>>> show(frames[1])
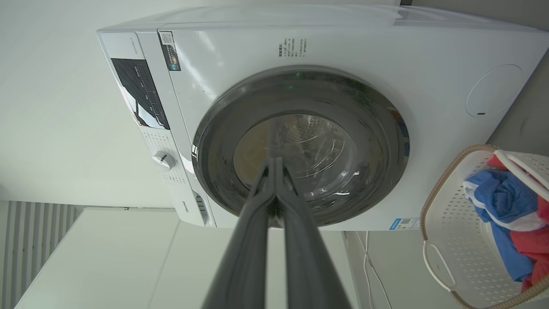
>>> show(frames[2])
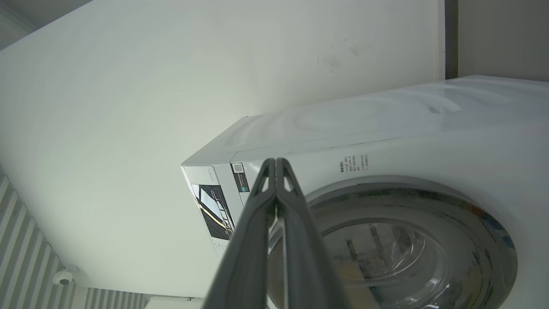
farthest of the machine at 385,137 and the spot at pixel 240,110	The spot at pixel 240,110.
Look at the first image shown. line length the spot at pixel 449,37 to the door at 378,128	18.6 cm.
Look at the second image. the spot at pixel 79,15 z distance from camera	102.3 cm.
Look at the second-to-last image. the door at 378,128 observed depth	41.8 cm.
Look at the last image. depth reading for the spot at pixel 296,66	90.2 cm.
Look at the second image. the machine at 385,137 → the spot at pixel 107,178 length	172.2 cm.
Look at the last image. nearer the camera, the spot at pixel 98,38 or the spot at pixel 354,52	The spot at pixel 354,52.
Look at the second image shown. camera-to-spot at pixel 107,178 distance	144.2 cm.
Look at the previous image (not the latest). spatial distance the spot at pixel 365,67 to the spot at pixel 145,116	46.0 cm.
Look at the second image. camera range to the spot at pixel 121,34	101.9 cm.
